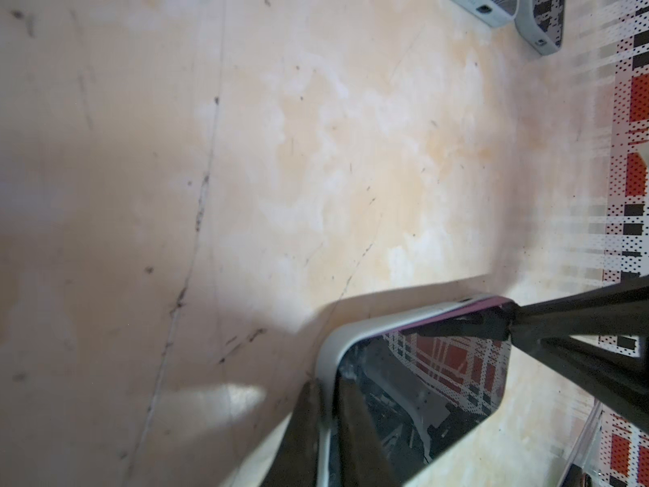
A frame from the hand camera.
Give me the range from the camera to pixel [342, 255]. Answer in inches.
about 4.2 inches
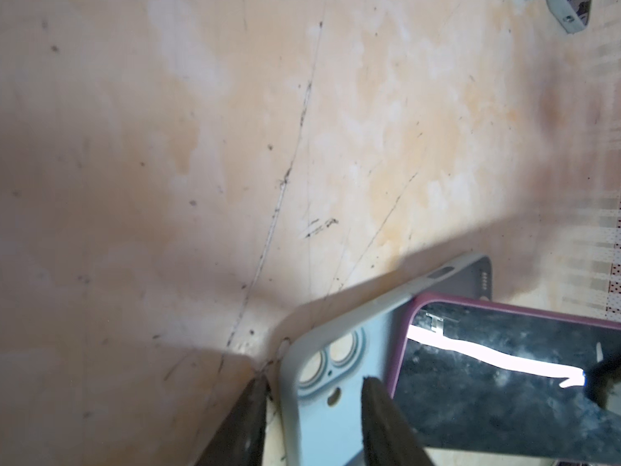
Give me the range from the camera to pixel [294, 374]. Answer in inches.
about 3.9 inches
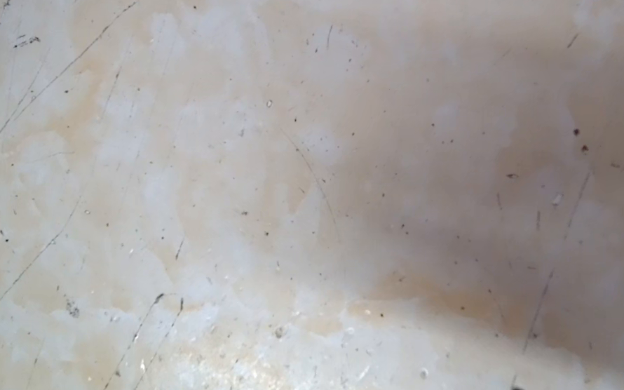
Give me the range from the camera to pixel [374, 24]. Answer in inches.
about 6.5 inches
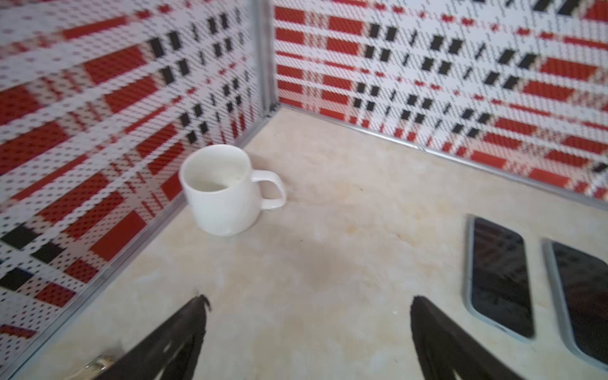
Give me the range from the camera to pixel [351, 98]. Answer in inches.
about 19.6 inches
